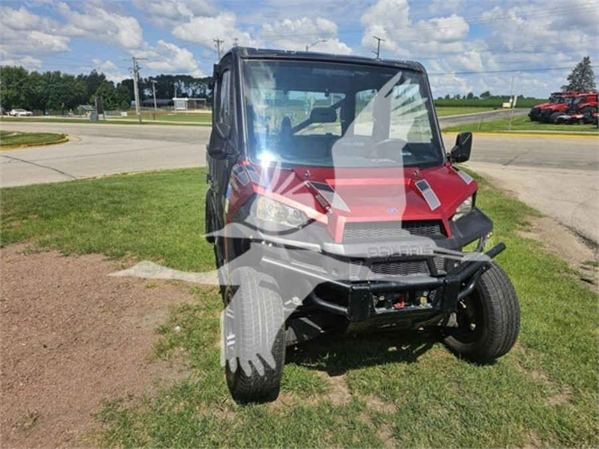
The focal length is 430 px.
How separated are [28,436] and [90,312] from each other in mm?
1545

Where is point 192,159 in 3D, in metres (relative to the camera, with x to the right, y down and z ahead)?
(-4.06, -2.48, 16.17)

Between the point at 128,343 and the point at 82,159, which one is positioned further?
the point at 82,159

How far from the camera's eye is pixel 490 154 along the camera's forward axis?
1714 cm

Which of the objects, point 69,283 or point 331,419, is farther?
point 69,283

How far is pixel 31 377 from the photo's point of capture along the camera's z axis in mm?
3020

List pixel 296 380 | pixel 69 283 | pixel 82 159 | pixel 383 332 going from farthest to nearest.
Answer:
pixel 82 159, pixel 69 283, pixel 383 332, pixel 296 380

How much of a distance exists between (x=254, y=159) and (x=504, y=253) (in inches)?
158

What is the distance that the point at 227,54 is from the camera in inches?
147

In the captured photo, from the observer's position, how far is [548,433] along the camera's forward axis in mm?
2594

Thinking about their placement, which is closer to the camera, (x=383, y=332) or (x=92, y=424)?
(x=92, y=424)

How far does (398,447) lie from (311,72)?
2.73m

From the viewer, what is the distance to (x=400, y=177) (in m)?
2.99

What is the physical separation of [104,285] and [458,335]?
3.53 meters

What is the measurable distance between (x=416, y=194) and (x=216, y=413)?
1911 mm

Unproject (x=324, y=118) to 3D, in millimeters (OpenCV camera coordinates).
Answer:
(204, -867, 3488)

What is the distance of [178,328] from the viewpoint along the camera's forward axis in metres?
3.69

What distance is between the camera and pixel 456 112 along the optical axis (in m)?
60.9

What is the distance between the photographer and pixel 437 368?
3.20m

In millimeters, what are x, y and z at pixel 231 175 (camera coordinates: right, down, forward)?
(-513, -365, 3201)

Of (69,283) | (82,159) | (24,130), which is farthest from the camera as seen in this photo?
(24,130)

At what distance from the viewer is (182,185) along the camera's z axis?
9.94m

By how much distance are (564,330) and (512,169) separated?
10796 mm
